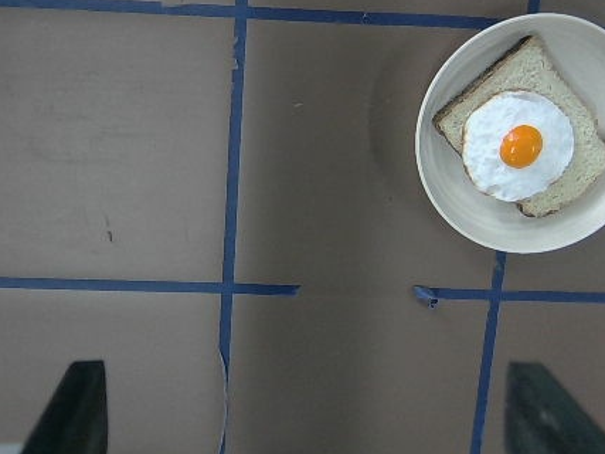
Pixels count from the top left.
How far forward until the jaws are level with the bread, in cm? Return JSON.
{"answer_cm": 38.0}
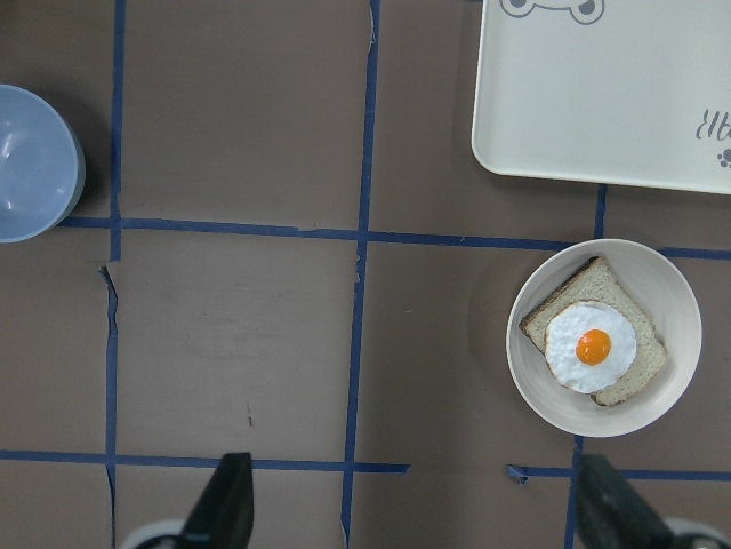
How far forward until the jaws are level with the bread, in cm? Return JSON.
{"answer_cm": 36.7}
